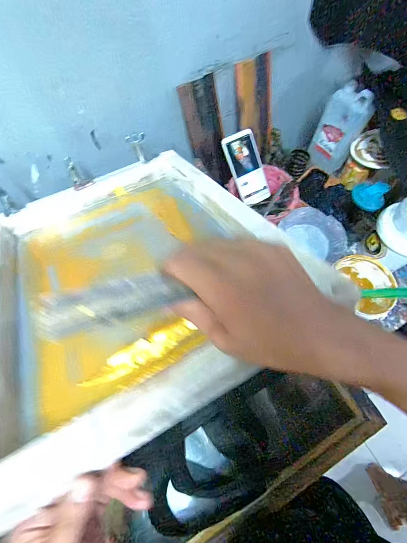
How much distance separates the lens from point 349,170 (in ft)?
2.449

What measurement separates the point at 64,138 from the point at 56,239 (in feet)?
0.778

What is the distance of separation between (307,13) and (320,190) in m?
0.387

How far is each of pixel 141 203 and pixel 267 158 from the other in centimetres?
36.7

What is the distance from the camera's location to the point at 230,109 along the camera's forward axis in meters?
0.661

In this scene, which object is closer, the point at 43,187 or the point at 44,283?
the point at 44,283

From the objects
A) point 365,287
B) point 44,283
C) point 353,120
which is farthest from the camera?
point 353,120

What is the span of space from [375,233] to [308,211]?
0.153 m

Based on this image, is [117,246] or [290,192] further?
[290,192]

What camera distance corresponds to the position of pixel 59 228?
0.491 metres

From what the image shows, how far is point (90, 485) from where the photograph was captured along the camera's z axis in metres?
0.209

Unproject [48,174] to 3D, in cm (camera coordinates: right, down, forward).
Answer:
(-33.3, -20.8, 59.9)

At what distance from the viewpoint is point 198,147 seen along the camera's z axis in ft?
2.120

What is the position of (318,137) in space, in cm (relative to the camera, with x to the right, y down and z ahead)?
(31.8, -36.8, 76.9)

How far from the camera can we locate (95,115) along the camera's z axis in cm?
56.5

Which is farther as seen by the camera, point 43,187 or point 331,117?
point 331,117

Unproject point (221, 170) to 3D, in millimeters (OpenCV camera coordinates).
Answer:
(43, -245, 677)

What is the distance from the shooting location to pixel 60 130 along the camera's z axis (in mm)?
549

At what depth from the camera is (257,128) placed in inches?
27.06

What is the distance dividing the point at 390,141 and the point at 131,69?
68.4cm

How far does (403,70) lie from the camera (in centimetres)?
68.2

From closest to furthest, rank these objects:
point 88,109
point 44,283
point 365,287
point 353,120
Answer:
point 44,283
point 88,109
point 365,287
point 353,120

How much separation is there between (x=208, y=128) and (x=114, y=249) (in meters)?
0.388
